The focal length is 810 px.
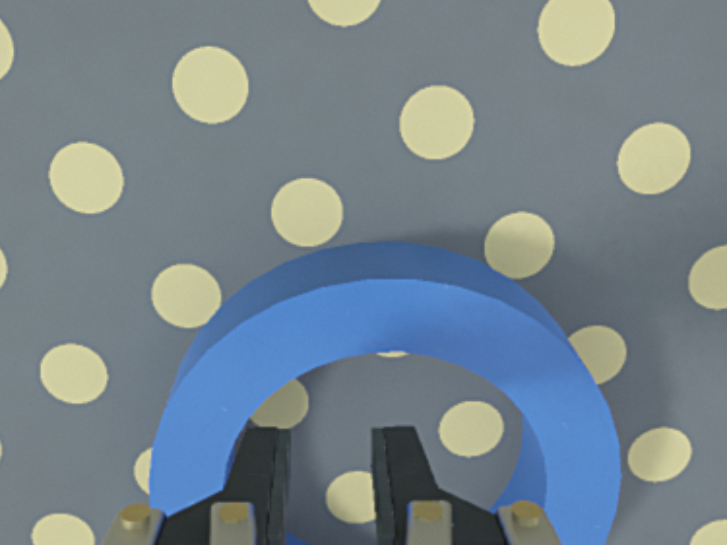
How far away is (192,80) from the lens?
176 mm

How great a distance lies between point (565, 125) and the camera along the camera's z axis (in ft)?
0.605

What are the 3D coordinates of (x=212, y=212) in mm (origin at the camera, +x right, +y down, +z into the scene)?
(-36, -14, 188)

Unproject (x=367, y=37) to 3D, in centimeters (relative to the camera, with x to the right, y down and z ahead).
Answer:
(0.1, -5.1, 17.5)

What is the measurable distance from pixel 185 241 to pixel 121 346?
3.3 centimetres

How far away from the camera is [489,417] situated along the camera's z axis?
21.2cm

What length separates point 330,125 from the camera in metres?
0.182

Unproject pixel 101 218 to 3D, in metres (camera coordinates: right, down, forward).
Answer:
(-0.061, -0.013, 0.187)

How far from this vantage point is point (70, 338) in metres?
0.198

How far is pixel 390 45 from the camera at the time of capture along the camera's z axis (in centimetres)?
17.6

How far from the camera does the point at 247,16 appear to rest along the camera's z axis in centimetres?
17.2

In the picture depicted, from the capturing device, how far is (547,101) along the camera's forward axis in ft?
0.598

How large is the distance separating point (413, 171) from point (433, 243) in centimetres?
1.8

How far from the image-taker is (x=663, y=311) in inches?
7.99
